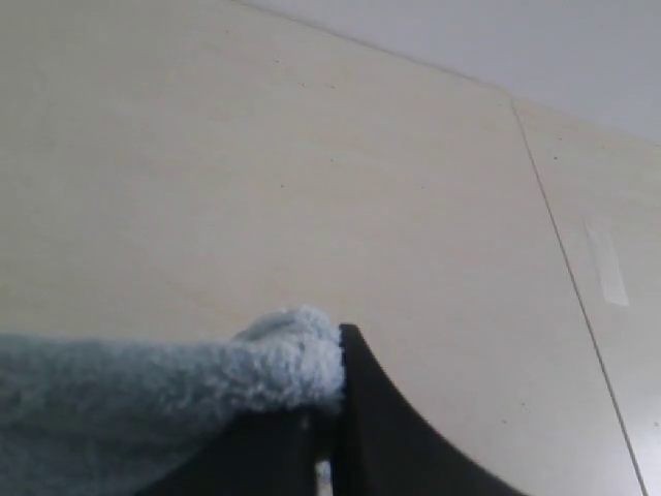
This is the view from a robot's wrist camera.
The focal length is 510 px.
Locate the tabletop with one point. column 258, row 156
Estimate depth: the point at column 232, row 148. About 316 millimeters
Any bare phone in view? No
